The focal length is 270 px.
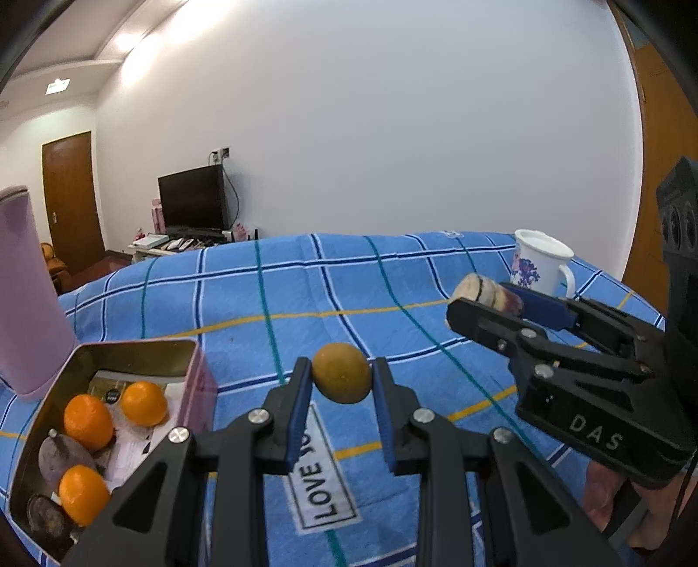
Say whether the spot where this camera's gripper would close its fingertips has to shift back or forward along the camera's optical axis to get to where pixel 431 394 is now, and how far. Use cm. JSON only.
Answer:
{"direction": "forward", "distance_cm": 6.6}

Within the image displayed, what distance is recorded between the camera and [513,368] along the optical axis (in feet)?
0.291

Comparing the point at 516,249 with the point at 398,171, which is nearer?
the point at 516,249

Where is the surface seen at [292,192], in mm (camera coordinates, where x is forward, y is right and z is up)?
(1408, -277, 596)

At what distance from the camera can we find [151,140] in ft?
5.364

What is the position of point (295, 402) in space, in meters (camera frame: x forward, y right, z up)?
(0.086, -0.016, -0.036)

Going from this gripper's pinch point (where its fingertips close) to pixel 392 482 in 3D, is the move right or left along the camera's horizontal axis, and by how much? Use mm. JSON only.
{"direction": "right", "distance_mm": 31}

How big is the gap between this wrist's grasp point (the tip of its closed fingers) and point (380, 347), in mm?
129

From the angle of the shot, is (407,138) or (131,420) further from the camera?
(407,138)

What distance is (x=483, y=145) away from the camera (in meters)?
0.932

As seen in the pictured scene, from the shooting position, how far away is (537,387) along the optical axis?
0.203 feet

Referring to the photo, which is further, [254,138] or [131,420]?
[254,138]

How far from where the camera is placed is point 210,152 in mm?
1484

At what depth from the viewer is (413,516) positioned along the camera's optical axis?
111 millimetres

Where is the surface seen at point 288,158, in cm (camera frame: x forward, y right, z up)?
(132.0, -30.0, 78.3)

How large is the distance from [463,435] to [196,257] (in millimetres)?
348

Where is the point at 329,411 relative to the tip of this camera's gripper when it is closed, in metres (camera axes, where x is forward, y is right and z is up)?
(0.054, -0.009, -0.049)

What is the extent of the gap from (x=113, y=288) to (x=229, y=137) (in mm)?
1574

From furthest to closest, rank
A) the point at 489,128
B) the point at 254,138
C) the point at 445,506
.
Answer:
the point at 254,138 > the point at 489,128 > the point at 445,506

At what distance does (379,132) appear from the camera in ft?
3.580

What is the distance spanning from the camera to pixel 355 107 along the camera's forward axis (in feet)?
3.499

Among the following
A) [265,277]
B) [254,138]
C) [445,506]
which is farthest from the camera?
[254,138]

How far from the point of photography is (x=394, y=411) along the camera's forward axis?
0.081m

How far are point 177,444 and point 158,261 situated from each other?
13.02 inches

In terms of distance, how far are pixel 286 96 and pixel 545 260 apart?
4.901 feet

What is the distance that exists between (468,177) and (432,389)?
1.158 metres

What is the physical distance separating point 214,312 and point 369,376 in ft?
0.705
